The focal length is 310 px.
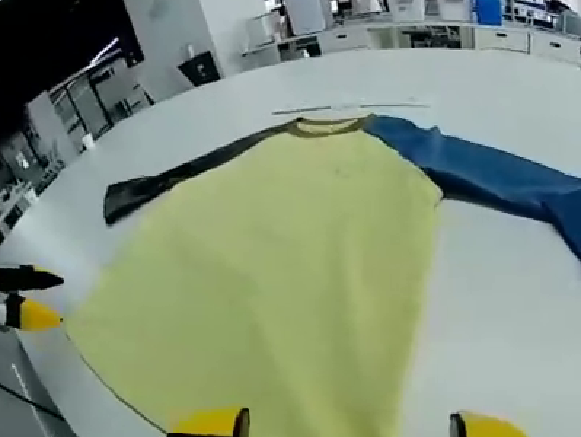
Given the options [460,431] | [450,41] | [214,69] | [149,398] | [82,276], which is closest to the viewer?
[460,431]

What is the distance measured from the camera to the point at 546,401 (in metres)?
0.097

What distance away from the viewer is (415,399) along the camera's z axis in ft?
0.428

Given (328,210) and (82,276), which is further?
(82,276)

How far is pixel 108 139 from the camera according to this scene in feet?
4.288

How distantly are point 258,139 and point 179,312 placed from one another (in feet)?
0.992

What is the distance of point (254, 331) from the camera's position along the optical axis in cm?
19.8

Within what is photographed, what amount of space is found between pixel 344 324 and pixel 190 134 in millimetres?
601

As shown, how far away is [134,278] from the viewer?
0.295m

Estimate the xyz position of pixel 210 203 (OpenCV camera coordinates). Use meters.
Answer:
(-0.094, -0.020, 0.353)

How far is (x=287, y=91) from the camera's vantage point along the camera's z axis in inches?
27.10

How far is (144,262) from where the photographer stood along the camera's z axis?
311mm

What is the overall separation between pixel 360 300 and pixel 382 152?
192mm

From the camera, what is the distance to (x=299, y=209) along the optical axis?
0.943 feet

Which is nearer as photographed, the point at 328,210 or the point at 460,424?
the point at 460,424

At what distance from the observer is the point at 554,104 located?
36.2 centimetres

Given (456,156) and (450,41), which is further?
(450,41)

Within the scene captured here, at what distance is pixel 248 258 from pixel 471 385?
19.4 centimetres

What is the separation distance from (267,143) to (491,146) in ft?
0.973

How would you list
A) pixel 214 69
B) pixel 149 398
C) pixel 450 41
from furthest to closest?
pixel 450 41, pixel 214 69, pixel 149 398

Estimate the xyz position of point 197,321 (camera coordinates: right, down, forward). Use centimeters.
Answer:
(-7.5, 7.6, 22.1)

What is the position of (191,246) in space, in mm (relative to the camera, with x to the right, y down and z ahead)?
(-101, 26, 299)

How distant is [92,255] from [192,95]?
965 mm
